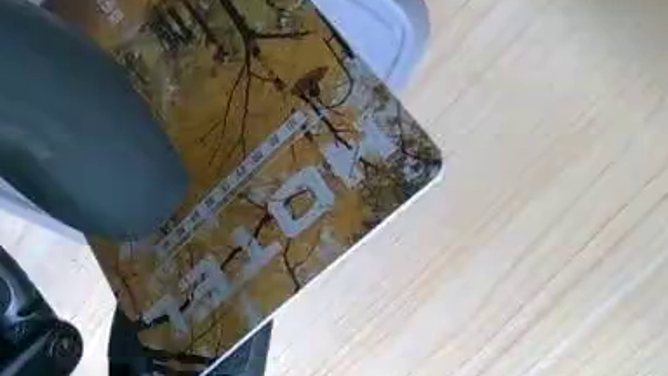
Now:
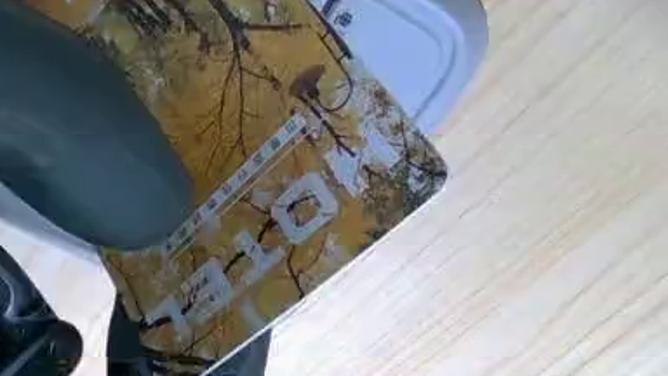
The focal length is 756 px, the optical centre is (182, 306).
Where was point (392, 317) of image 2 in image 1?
[351, 297]
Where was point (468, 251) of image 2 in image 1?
[416, 230]
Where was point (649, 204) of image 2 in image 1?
[569, 179]
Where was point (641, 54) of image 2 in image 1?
[553, 44]
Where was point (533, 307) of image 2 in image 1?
[475, 280]
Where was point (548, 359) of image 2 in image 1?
[491, 330]
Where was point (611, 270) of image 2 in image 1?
[540, 242]
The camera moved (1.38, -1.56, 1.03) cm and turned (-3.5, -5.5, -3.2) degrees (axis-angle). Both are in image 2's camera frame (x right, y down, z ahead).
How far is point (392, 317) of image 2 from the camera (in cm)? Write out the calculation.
Match in image 1: (351, 297)
Lens distortion: small
Without the rotation = (351, 297) rotated by (3.5, 5.5, 3.2) degrees = (431, 262)
Shift in y = 262 - 317 = -55 px
Pixels from centre = 262 - 306 = -44 px
Depth = (focal length * move down - pixels from centre * move ahead) / shift = (756 * (-1.56) - (-44) * 1.03) / (-55) = (-1179.36 - (-45.32)) / (-55) = -1134.04 / (-55) = 20.6 cm
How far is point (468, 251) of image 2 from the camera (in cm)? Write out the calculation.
Match in image 1: (416, 230)
Lens distortion: small
Without the rotation = (416, 230) rotated by (3.5, 5.5, 3.2) degrees = (506, 195)
Shift in y = 195 - 251 = -56 px
Pixels from centre = 195 - 306 = -111 px
Depth = (focal length * move down - pixels from centre * move ahead) / shift = (756 * (-1.56) - (-111) * 1.03) / (-56) = (-1179.36 - (-114.33)) / (-56) = -1065.03 / (-56) = 19.0 cm
